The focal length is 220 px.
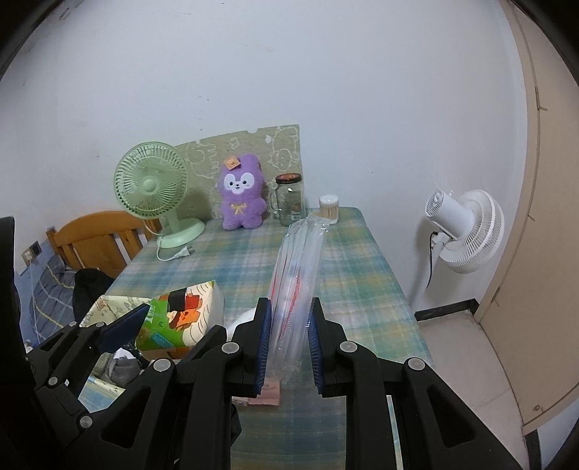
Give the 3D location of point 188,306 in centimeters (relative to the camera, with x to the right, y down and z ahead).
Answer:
(-7.0, 4.1, 14.4)

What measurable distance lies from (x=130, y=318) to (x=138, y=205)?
19.26 inches

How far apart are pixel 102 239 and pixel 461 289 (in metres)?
1.849

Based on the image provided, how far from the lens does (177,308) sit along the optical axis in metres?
0.144

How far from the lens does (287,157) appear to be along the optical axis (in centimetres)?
64.0

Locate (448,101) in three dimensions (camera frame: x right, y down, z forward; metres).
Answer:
(0.553, -0.506, 0.484)

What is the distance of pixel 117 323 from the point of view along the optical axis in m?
0.112

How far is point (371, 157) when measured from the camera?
625mm

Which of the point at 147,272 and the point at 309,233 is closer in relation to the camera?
the point at 309,233

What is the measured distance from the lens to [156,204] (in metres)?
0.507

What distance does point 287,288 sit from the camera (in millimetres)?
122

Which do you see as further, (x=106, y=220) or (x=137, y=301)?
(x=106, y=220)

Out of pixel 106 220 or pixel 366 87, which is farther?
pixel 106 220

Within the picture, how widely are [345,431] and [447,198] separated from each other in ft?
2.040

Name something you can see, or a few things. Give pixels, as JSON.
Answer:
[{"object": "clear plastic package", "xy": [296, 274]}]

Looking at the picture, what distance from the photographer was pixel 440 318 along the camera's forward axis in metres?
1.049

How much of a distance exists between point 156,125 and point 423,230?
1038 millimetres

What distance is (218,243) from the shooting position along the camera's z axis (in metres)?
0.594
